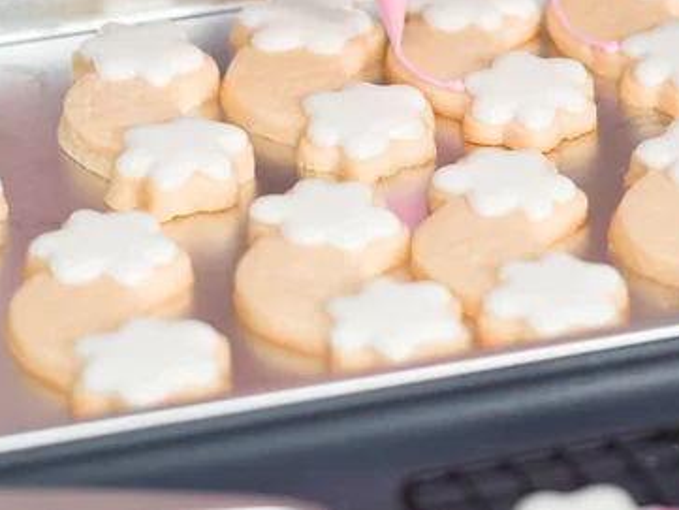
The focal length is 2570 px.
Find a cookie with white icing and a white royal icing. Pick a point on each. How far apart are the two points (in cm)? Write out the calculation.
Cookie with white icing: pixel (91, 286), depth ≈ 82.7 cm
White royal icing: pixel (328, 215), depth ≈ 85.4 cm
Offset across the image ≈ 8.0 cm
Depth offset = 85.4 - 82.7 = 2.7 cm
Straight-line distance = √(offset across the image² + depth offset²) = √(8.0² + 2.7²) = 8.4 cm
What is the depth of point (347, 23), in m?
0.958
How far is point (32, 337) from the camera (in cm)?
80.6
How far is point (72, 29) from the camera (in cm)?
98.5
